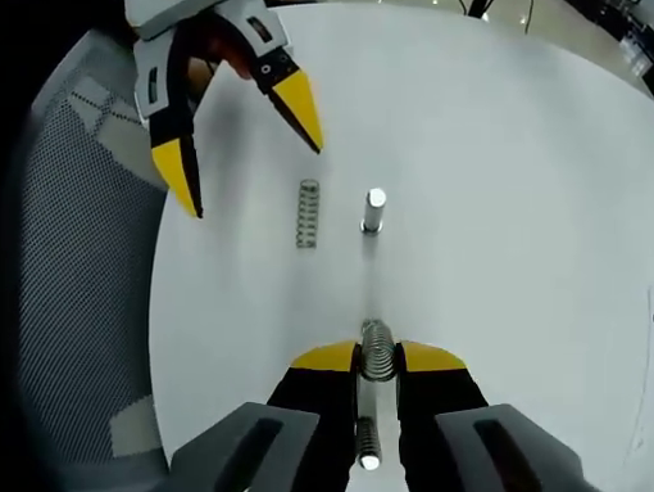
Of the spring seen at (380, 352) and the spot at pixel (496, 140), the camera is closer to the spring seen at (380, 352).
The spot at pixel (159, 302) is at a depth of two hundred eleven millimetres.
The estimated depth of the spot at pixel (544, 332) from the camera is one hundred sixty-nine millimetres.
The depth of the spot at pixel (458, 181) is two hundred ten millimetres.
A string stretched from the spring seen at (380, 352) to the spot at pixel (544, 332) would measure one hundred seventy-three millimetres.
As for the spot at pixel (449, 21) and the spot at pixel (380, 261), the farther away is the spot at pixel (449, 21).
The depth of the spot at pixel (182, 332) is two hundred three millimetres.
Measured in 3D, the distance from the spot at pixel (182, 332) to the spot at pixel (496, 140) is three hundred forty-four millimetres.
